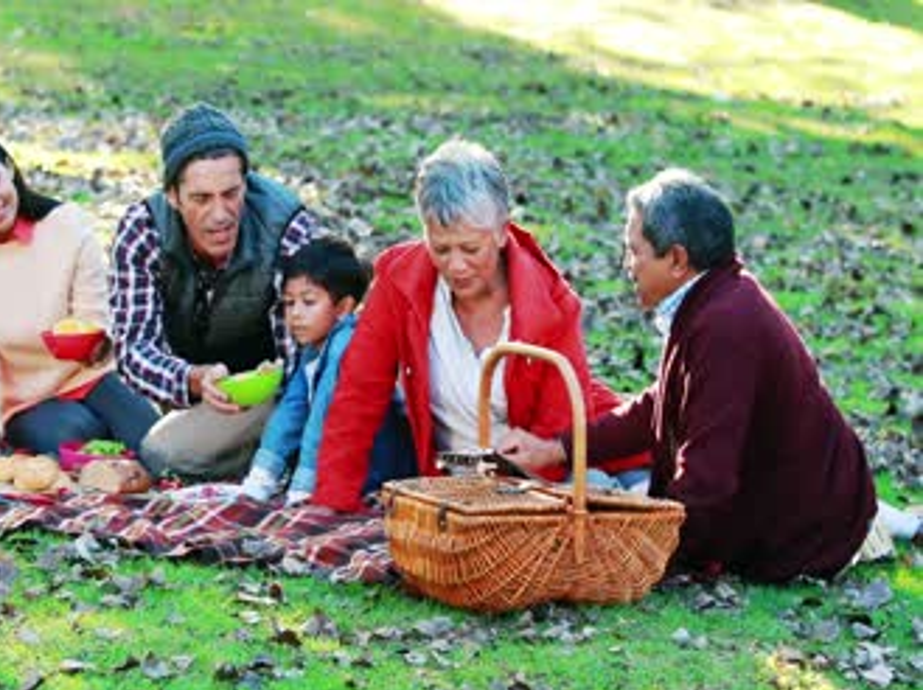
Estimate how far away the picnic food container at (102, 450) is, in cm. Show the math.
Edges: (60, 466), (134, 451)
Actual span ≈ 32.8 cm
Span in the image = √((134 − 60)² + (466 − 451)²) = 76 px
Focal length ≈ 4110 px
Depth = focal length × actual span / span in the image = 4110 × 32.8 / 76 = 1773.8 cm
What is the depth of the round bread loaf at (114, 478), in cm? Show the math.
Edges: (77, 475), (150, 475)
Actual span ≈ 30.0 cm
Span in the image = 150 − 77 = 73 px
Depth = focal length × actual span / span in the image = 4110 × 30.0 / 73 = 1689.0 cm
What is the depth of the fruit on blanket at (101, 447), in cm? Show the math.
Edges: (81, 446), (127, 449)
Actual span ≈ 19.9 cm
Span in the image = √((127 − 81)² + (449 − 446)²) = 46 px
Depth = focal length × actual span / span in the image = 4110 × 19.9 / 46 = 1778.0 cm
